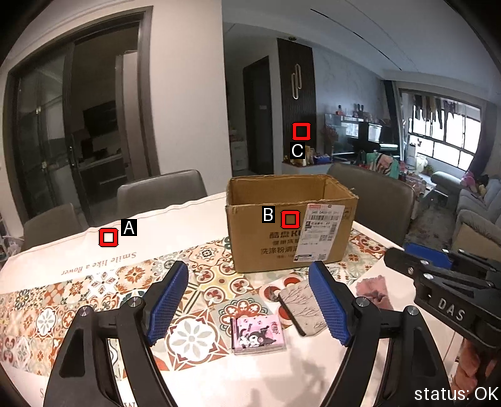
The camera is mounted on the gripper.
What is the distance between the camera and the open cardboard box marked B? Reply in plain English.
Seen from the camera, the open cardboard box marked B lies at a depth of 31.3 centimeters.
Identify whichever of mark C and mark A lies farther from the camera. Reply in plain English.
Given mark C and mark A, the farther one from the lens is mark C.
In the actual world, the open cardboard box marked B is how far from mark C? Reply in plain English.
The 3D distance between the open cardboard box marked B and mark C comes to 276.0 centimeters.
